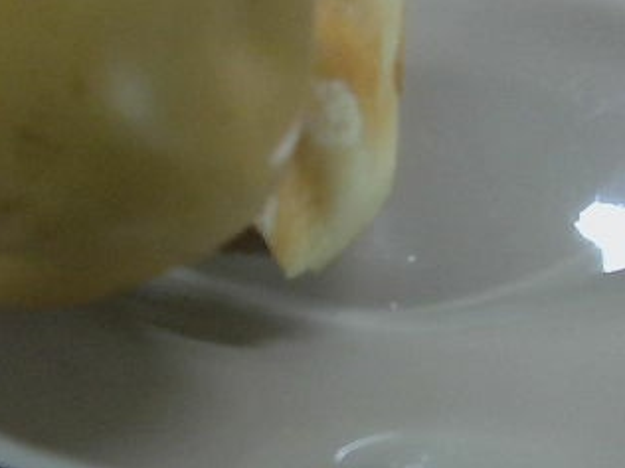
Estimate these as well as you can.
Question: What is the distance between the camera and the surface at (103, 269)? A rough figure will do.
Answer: about 118 mm

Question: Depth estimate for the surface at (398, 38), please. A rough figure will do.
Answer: about 155 mm

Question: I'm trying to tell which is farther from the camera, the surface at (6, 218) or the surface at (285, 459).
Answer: the surface at (285, 459)

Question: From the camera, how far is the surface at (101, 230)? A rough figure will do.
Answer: about 113 mm

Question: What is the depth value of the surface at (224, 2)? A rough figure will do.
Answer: about 116 mm

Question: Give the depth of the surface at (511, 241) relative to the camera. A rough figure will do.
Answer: about 178 mm

